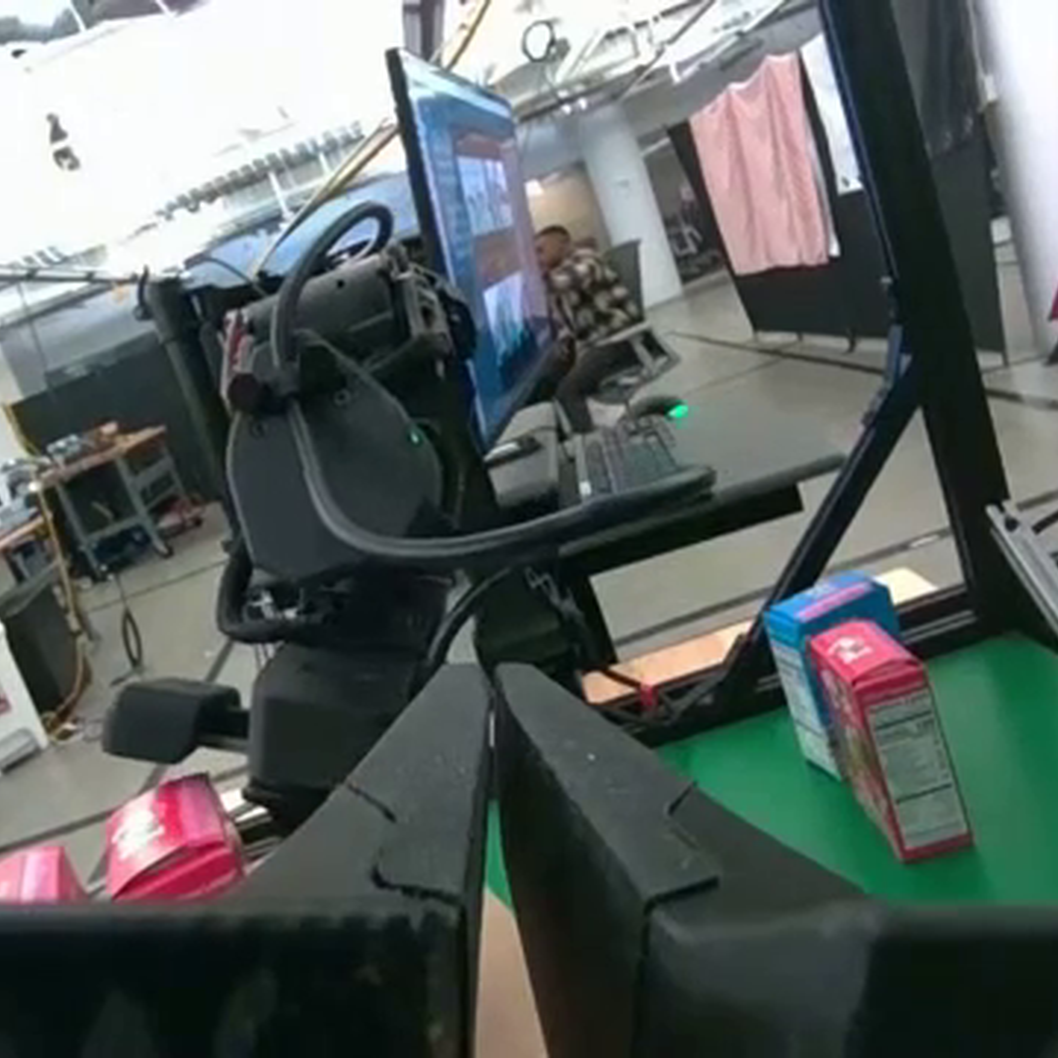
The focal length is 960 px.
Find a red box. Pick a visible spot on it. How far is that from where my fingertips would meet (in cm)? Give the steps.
Where the fingertips would meet: pixel (490, 704), depth ≈ 11.0 cm
Red box: pixel (894, 747), depth ≈ 53.6 cm
Ahead = object depth - fingertip depth = 53.6 - 11.0 = 42.6 cm
Right of the fingertips ≈ 26.9 cm
Down from the fingertips ≈ 10.0 cm
Distance = sqrt(ahead^2 + right^2 + down^2) = sqrt(42.6^2 + 26.9^2 + 10.0^2) = 51.4 cm
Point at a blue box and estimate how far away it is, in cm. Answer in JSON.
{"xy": [847, 598], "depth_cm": 61.6}
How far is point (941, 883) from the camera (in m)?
0.533
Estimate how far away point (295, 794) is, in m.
0.318
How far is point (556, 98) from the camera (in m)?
5.083
